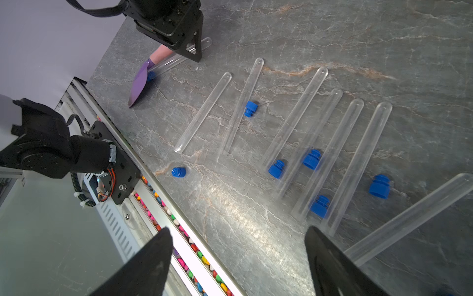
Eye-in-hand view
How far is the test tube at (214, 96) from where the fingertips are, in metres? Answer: I estimate 0.227m.
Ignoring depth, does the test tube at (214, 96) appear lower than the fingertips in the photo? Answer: No.
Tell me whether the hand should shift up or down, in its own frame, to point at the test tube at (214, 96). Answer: The gripper should go up.
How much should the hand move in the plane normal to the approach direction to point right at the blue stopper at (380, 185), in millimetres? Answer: You'd move 145mm right and 24mm down.
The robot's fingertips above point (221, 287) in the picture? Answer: Yes.
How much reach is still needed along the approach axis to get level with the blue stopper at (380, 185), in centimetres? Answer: It's 7.3cm.
